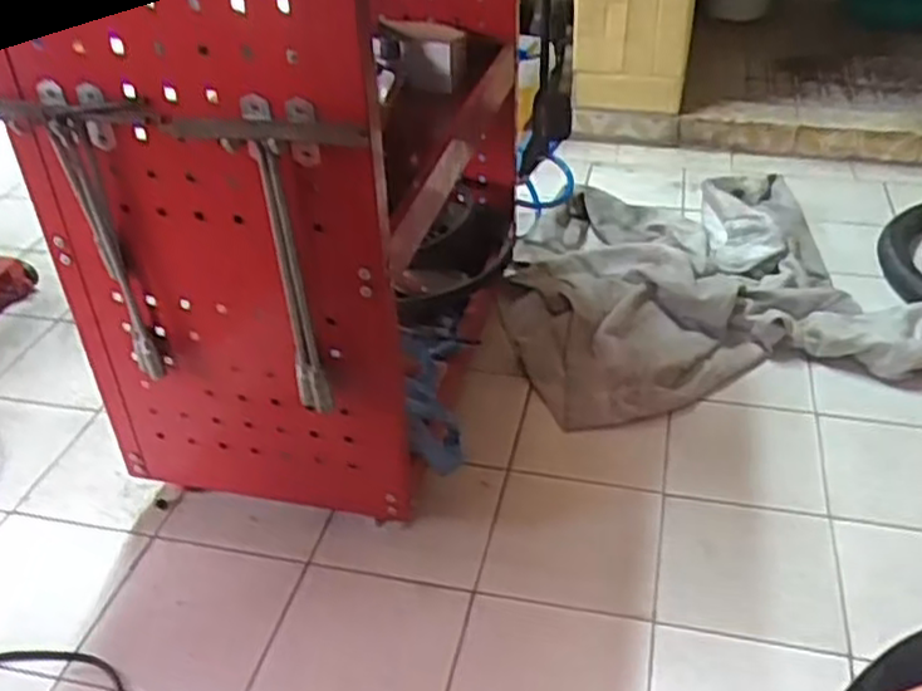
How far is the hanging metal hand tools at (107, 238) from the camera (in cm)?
85.4
